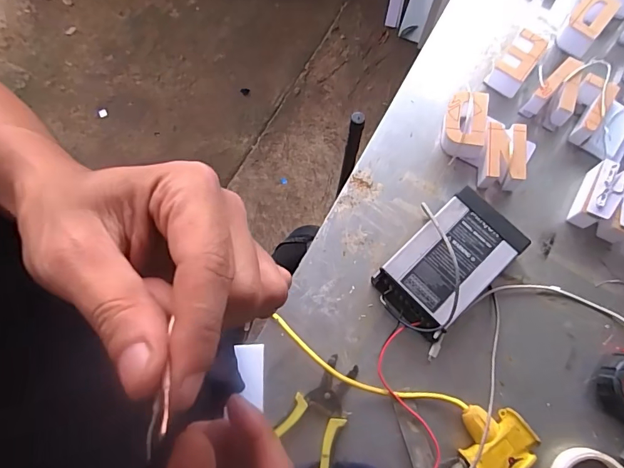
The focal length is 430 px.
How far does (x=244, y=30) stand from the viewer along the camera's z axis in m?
1.696

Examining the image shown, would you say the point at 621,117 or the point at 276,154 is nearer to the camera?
the point at 621,117

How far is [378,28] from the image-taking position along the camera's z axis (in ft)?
5.227

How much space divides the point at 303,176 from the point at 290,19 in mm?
673

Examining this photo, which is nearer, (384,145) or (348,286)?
(348,286)

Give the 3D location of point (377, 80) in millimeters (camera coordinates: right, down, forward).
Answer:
(238, -556, 1534)

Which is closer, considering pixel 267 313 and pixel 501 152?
pixel 267 313

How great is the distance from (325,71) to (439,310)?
4.258 ft

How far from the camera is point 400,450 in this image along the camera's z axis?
51.8 centimetres

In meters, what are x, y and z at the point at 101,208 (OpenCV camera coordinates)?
(-0.077, -0.009, 0.164)

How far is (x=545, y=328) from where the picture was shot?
545 millimetres

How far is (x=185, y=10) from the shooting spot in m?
1.718

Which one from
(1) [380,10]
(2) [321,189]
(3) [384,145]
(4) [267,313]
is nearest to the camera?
(4) [267,313]

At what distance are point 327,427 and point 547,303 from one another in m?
0.331

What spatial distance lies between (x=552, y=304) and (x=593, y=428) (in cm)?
15.6

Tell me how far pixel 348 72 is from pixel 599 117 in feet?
3.699

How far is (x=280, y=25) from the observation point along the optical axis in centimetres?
167.5

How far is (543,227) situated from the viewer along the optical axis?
22.68 inches

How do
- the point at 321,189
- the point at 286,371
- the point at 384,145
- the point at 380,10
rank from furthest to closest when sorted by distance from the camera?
the point at 380,10 → the point at 321,189 → the point at 384,145 → the point at 286,371

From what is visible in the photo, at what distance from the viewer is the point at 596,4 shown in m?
0.625

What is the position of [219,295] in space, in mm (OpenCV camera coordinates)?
(-30, 20, 144)

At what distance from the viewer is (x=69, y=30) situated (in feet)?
5.953

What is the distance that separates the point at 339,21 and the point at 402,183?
4.227 ft
